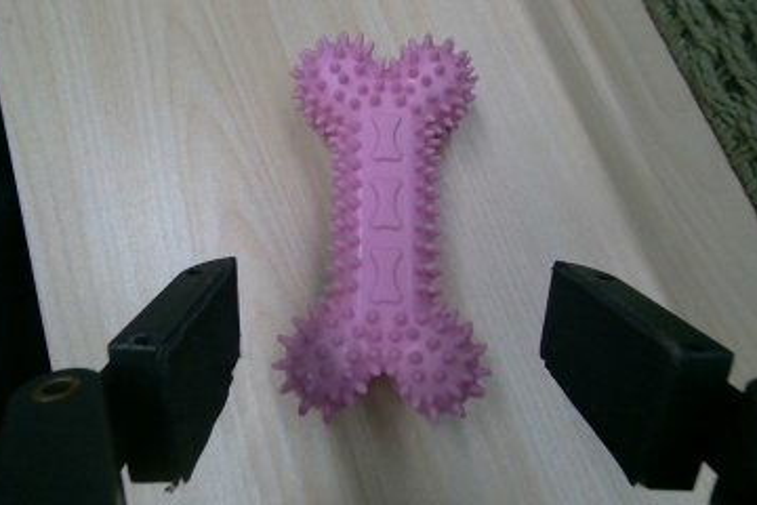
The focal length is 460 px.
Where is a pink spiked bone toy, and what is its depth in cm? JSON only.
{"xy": [381, 108], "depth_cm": 13.9}
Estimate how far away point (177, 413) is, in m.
0.070
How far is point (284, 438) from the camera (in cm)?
14.3
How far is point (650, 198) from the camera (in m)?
0.160
